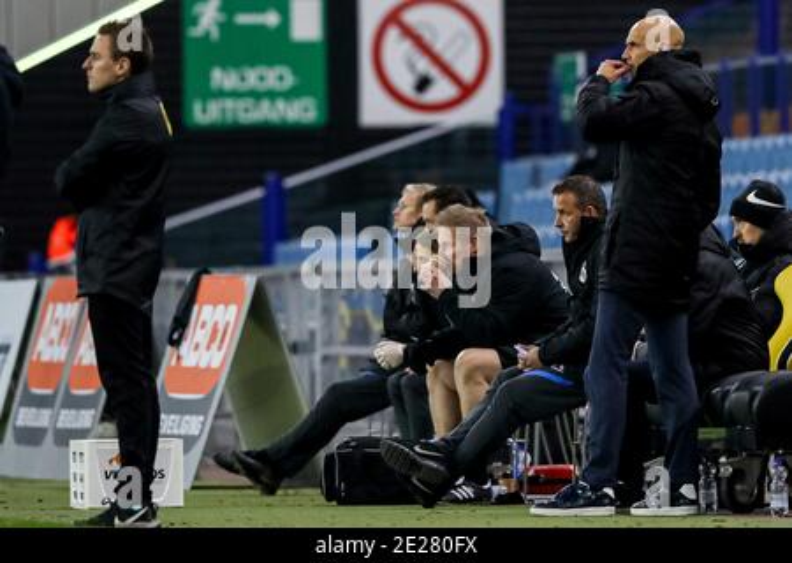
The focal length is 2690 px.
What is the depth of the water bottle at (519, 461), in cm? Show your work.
Edges: (518, 439), (521, 479)
Physical span ≈ 18.6 cm
Span in the image = sqrt((521 - 518)^2 + (479 - 439)^2) = 40 px
Distance = focal length * physical span / span in the image = 2690 * 18.6 / 40 = 1250.9 cm
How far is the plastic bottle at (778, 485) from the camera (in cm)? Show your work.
Edges: (778, 453), (778, 516)
Physical span ≈ 25.0 cm
Span in the image = 516 - 453 = 63 px
Distance = focal length * physical span / span in the image = 2690 * 25.0 / 63 = 1067.5 cm
